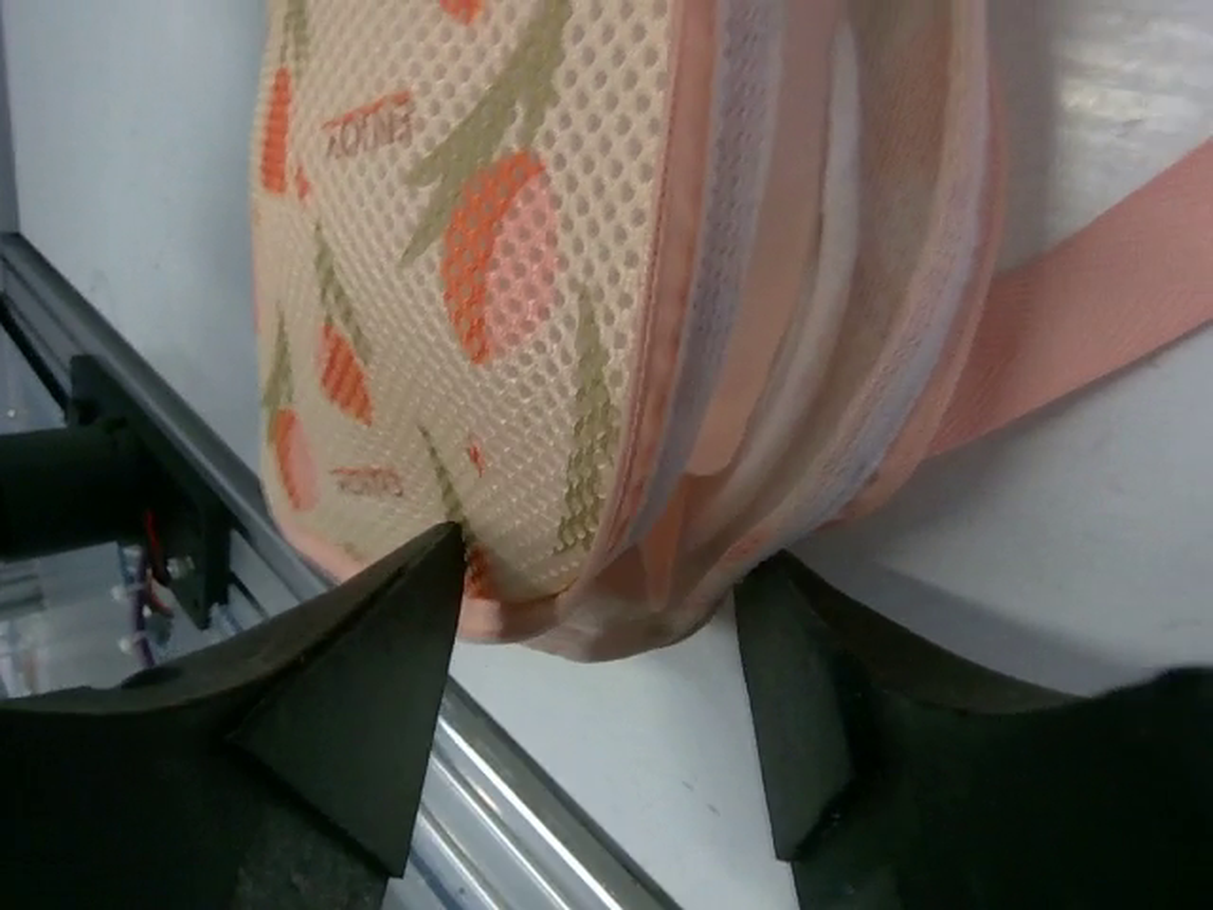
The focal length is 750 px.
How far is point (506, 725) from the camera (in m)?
0.221
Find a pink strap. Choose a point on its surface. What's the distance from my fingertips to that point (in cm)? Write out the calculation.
Where the fingertips would meet: pixel (595, 544), depth ≈ 14.9 cm
Pink strap: pixel (1122, 289), depth ≈ 10.5 cm
Ahead = object depth - fingertip depth = 10.5 - 14.9 = -4.4 cm
Right of the fingertips ≈ 7.7 cm
Down from the fingertips ≈ -4.2 cm
Straight-line distance = √(ahead² + right² + down²) = √((-4.4)² + 7.7² + (-4.2)²) = 9.8 cm
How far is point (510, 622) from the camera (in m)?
0.132
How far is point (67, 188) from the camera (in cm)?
43.4
